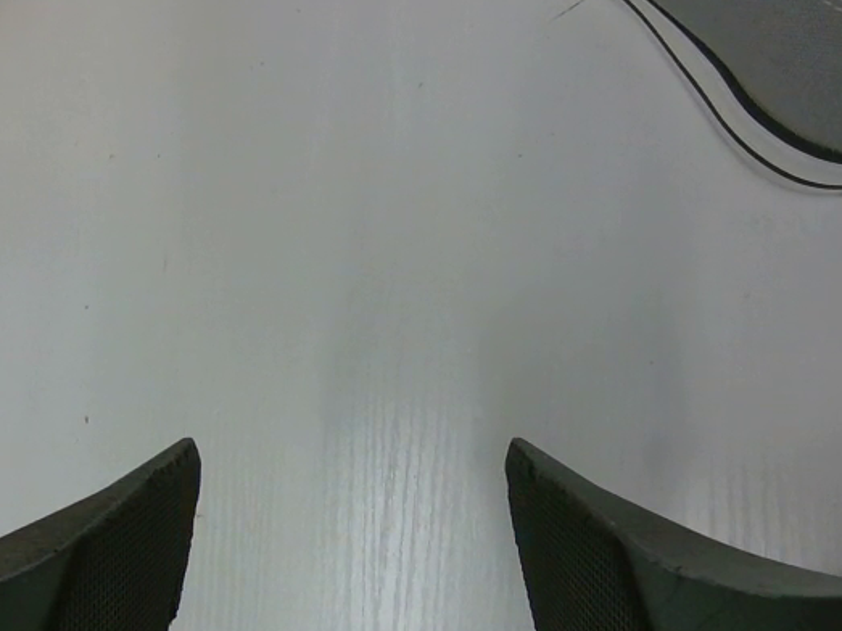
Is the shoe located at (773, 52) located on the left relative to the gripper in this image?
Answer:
no
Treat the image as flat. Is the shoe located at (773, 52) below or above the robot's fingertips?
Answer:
above
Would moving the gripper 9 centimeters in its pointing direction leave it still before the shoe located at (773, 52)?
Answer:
yes
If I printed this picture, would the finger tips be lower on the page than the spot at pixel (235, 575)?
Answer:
no
